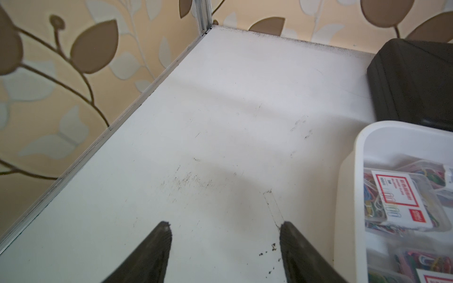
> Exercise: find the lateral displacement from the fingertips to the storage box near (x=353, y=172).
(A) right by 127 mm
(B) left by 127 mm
(A)
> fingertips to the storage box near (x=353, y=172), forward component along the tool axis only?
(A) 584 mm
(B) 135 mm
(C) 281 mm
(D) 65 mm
(D)
